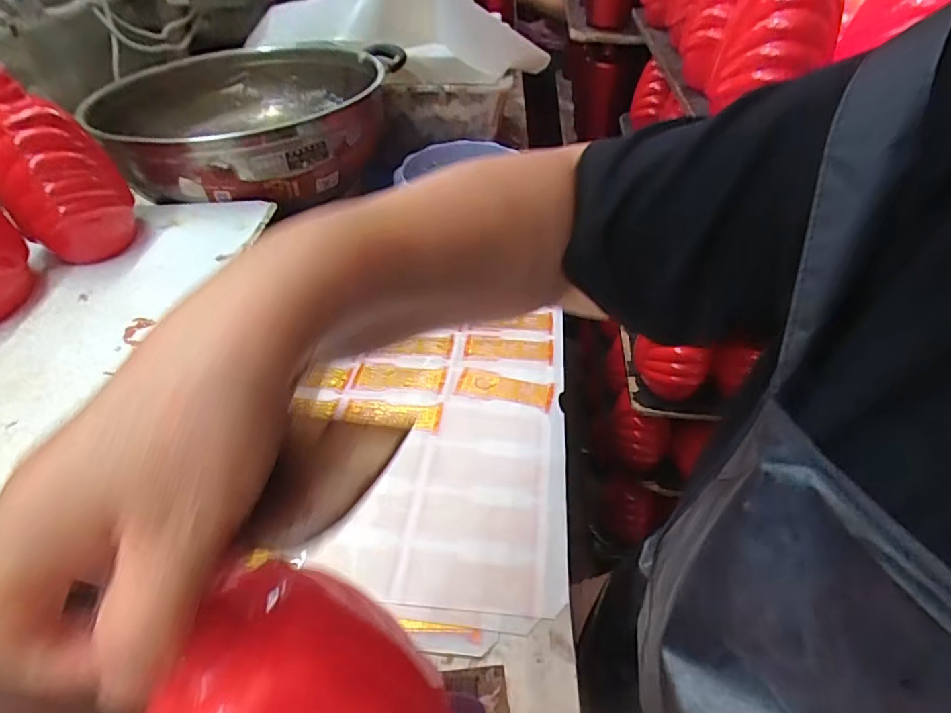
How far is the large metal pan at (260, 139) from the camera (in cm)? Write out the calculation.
Edges: (76, 119), (383, 89)
Actual size ~ 38.1 cm
Apparent size = sqrt((383 - 76)**2 + (119 - 89)**2) = 308 px
Focal length ~ 530 px
Depth = focal length * actual size / apparent size = 530 * 38.1 / 308 = 65.6 cm
